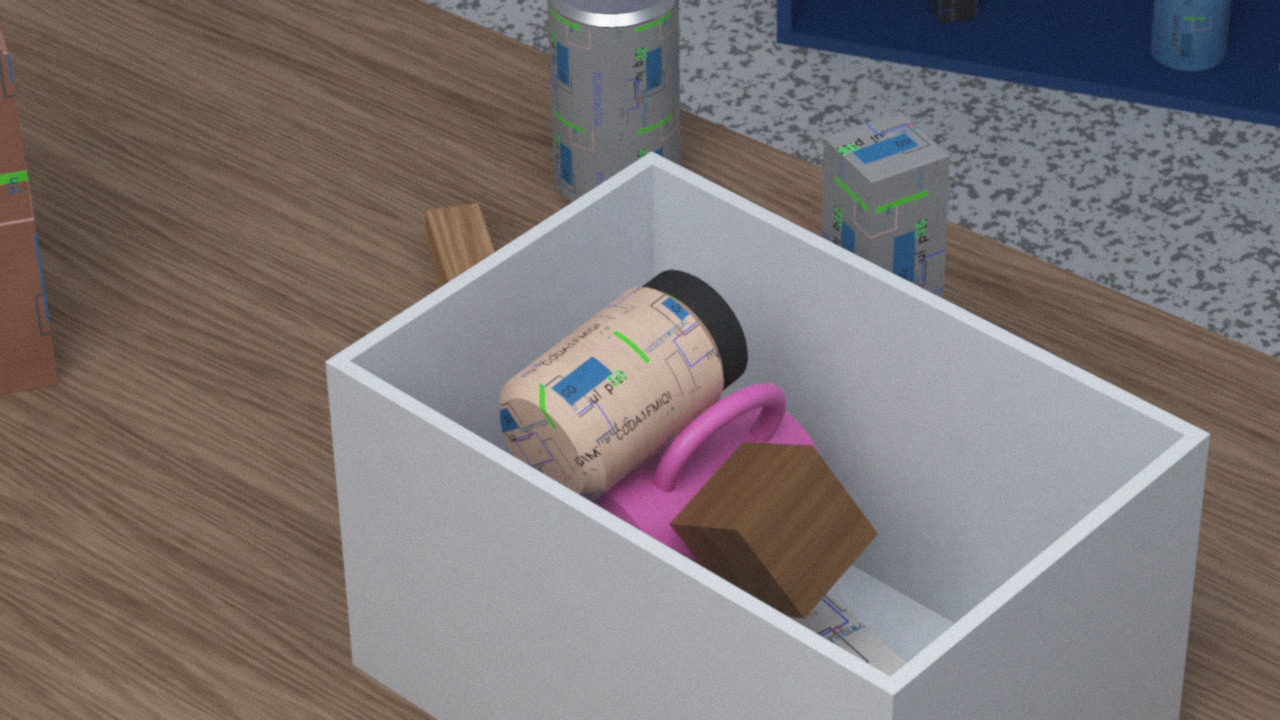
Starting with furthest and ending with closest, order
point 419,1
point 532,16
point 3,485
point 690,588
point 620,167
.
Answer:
point 532,16
point 419,1
point 620,167
point 3,485
point 690,588

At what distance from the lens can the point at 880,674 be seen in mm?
1303

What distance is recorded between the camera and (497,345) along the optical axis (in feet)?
5.021

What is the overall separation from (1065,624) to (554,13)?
0.515 metres

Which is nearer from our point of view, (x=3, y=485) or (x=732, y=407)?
(x=732, y=407)

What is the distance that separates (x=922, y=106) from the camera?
3160mm

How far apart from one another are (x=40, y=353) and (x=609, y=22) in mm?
322

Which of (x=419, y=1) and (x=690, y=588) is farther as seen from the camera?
(x=419, y=1)

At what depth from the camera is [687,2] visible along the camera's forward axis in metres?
3.302

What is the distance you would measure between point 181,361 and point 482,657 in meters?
0.322

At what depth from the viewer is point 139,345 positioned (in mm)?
1743

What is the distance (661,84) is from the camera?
1780mm

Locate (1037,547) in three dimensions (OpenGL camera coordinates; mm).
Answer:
(169, -80, -1506)

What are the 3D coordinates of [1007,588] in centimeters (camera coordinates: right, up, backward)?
(13.9, -8.7, -133.9)

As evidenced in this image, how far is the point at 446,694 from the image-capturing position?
151.6 cm

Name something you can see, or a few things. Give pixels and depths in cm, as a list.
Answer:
- jar (624, 383): 143.5 cm

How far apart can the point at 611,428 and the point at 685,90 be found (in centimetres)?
177.9

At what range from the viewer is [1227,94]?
314.2 centimetres
